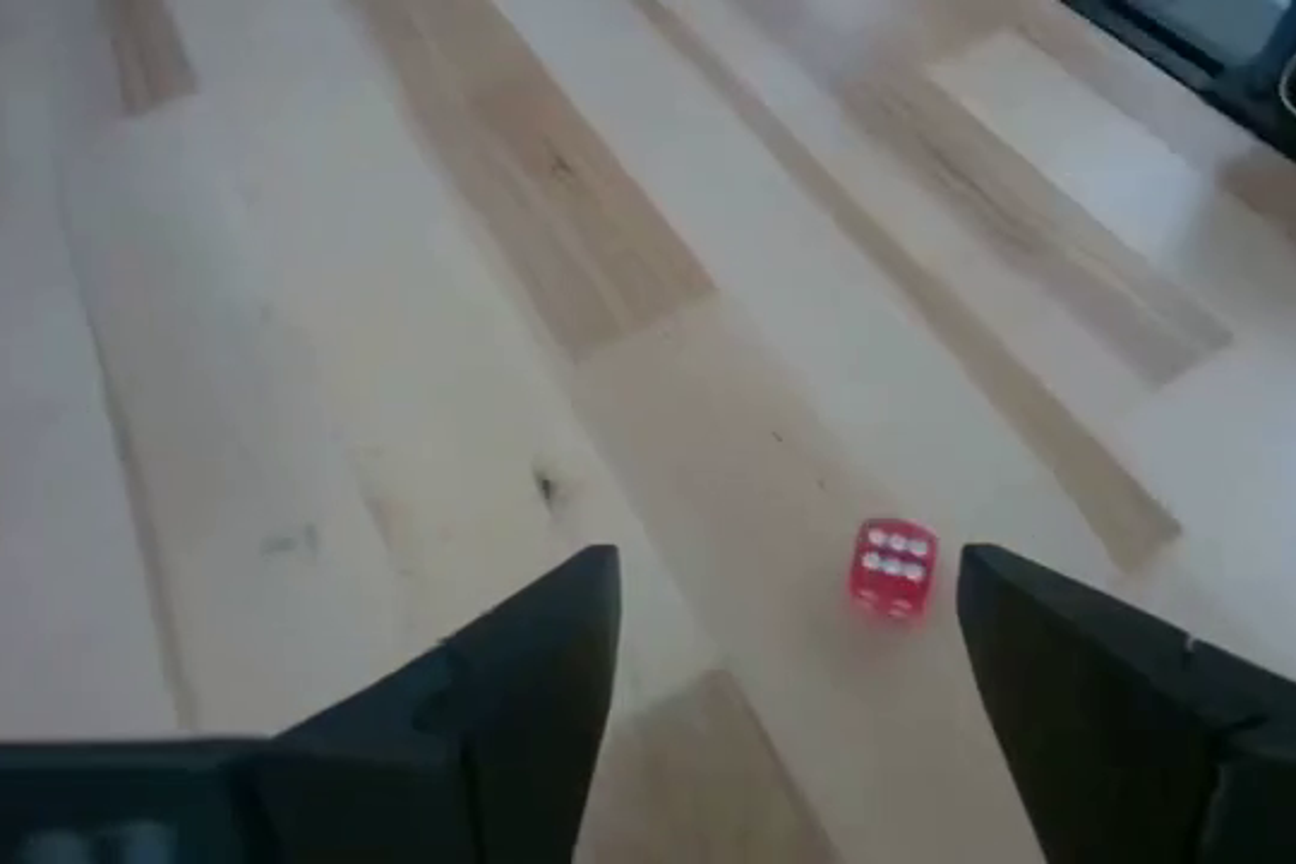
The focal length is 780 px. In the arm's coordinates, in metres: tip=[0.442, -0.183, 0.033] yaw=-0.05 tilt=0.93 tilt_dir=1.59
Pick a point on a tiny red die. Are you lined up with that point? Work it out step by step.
Tiny red die: pixel (891, 572)
Going straight down, the gripper lands at: (806, 658)
Offset right in the picture ≈ 0.015 m
Offset up in the picture ≈ 0.012 m
Picture right, in the arm's axes = (cos(yaw), sin(yaw)) = (cos(-0.05), sin(-0.05)) = (0.999, -0.050)
Picture up, in the arm's axes = (-sin(yaw), cos(yaw)) = (0.050, 0.999)
Move = offset right × picture right + offset up × picture up = 0.015 × (0.999, -0.050) + 0.012 × (0.050, 0.999) = (0.016, 0.011) m
Target = tip + move = (0.442, -0.183) + (0.016, 0.011) = (0.458, -0.172) m
Length of the move = √(0.016² + 0.011²) = 0.019 m
Lined up (within 0.02 m)? 0.019 < 0.02, so yes
